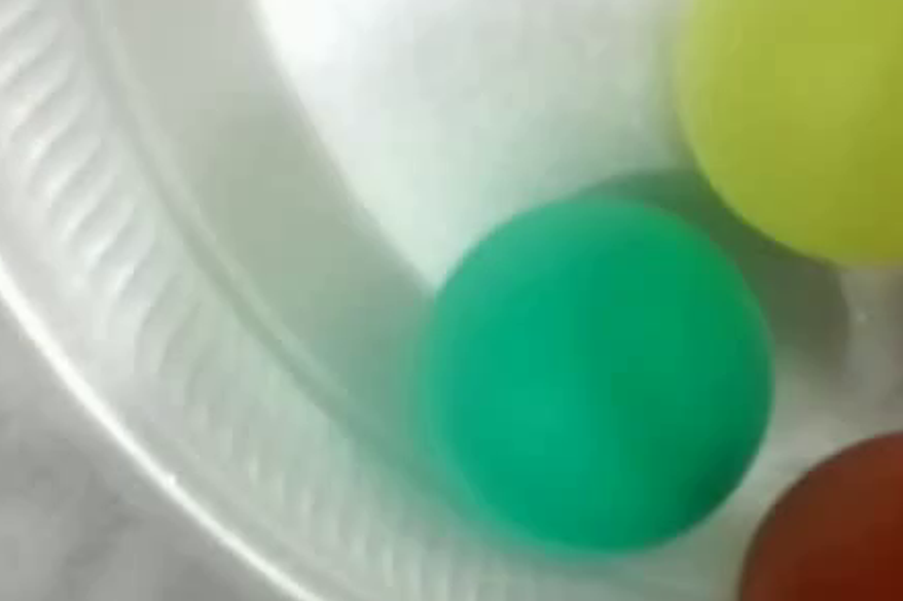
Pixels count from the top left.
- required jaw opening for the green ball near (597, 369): 0.04 meters
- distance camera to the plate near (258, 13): 0.17 meters
